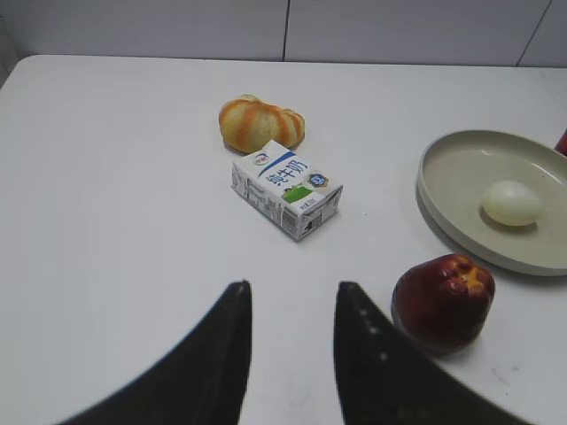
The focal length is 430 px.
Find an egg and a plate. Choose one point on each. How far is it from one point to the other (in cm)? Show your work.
Egg: at (510, 203), depth: about 42.8 cm
Plate: at (462, 163), depth: about 51.1 cm
Difference across the image: about 4.7 cm
Depth difference = 51.1 - 42.8 = 8.3 cm
Distance = sqrt(difference across the image^2 + depth difference^2) = sqrt(4.7^2 + 8.3^2) = 9.5 cm
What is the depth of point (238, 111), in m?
0.49
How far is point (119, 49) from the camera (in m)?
0.66
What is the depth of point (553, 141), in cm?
56.7
